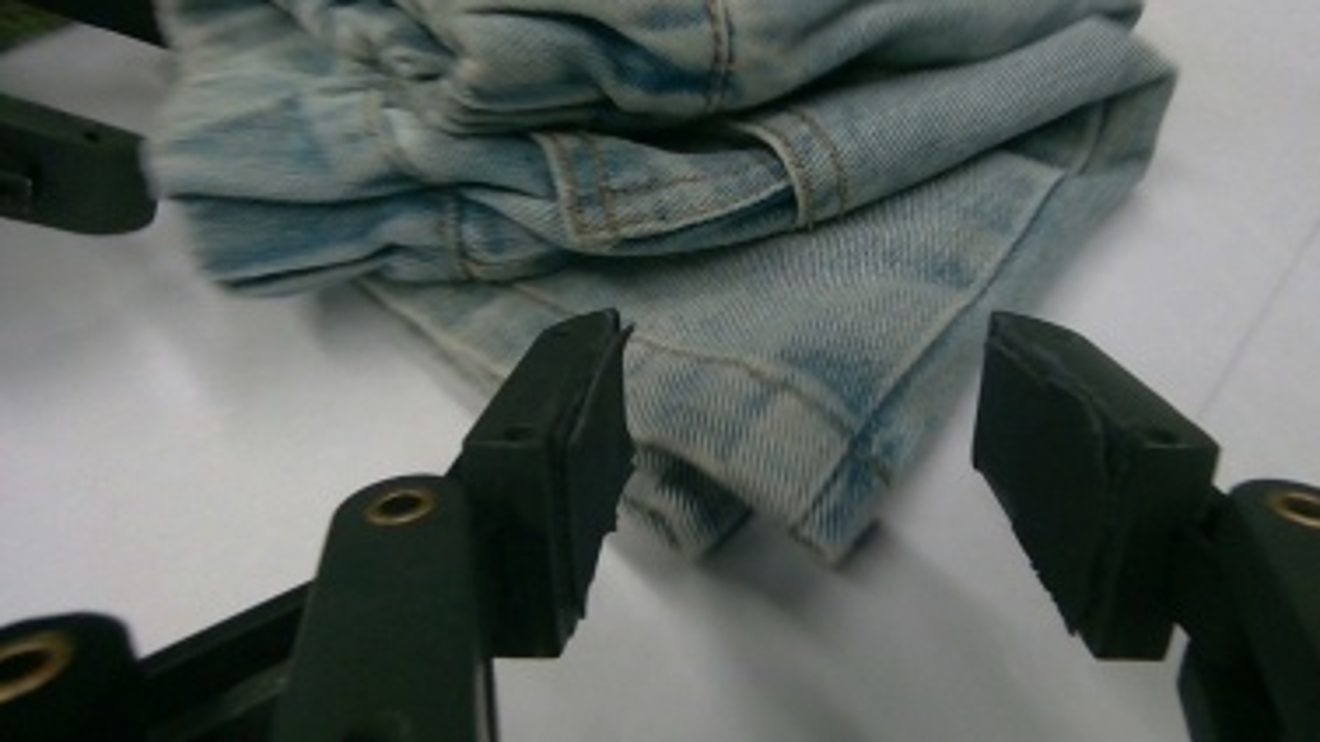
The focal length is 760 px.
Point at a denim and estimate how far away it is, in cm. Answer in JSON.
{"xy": [782, 138], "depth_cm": 13.4}
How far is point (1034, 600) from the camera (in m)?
0.115
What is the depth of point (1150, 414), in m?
0.073
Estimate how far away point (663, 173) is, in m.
0.131
